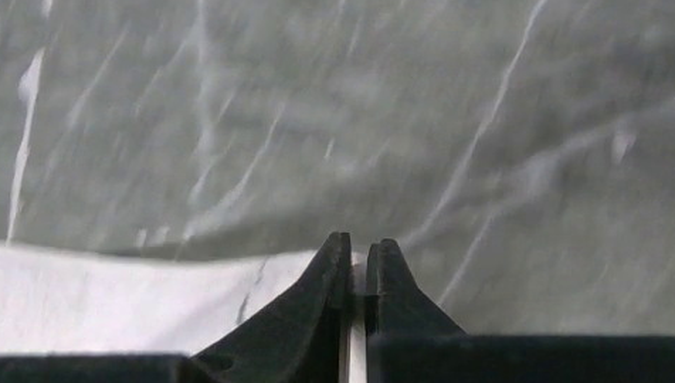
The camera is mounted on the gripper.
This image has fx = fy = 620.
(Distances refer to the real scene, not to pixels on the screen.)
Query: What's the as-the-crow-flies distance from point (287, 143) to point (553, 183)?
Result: 110mm
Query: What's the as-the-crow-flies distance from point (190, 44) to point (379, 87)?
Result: 87mm
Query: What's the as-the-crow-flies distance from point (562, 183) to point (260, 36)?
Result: 138mm
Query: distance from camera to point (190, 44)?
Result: 272mm
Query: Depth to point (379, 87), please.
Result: 249mm
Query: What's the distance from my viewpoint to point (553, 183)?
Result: 232mm
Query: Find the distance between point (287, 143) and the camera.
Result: 263mm
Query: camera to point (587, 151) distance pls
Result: 227mm
